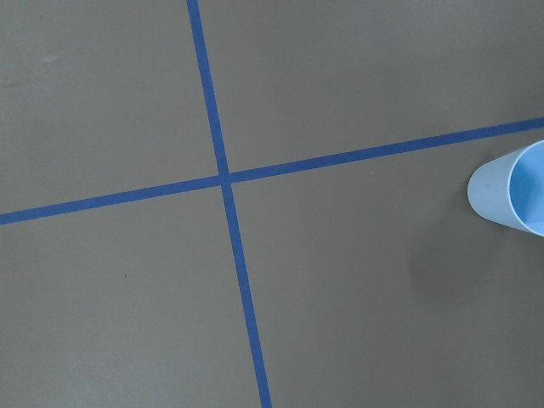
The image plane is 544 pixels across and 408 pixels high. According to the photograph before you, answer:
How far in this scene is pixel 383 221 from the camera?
38.5cm

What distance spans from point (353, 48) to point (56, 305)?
0.38 m

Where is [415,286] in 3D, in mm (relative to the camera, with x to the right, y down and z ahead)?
(141, 79, 388)

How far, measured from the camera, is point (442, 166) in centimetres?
38.5

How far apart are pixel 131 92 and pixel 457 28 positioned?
1.053 ft

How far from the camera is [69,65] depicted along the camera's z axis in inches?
14.76

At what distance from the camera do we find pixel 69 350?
0.38 m

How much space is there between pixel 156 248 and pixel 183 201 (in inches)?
2.05

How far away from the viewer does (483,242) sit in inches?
15.29

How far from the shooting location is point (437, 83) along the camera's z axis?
1.256ft

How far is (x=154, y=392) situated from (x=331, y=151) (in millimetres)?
292

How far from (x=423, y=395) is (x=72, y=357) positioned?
1.141 feet

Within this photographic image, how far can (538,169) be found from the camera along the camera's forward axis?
14.09 inches

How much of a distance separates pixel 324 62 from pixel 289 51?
0.115ft

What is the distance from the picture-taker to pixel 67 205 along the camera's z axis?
1.244ft

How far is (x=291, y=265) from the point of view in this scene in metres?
0.39

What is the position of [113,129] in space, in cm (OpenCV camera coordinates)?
(-15.2, -7.3, 37.8)

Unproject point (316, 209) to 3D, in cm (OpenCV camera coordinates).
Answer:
(4.3, 0.4, 38.4)
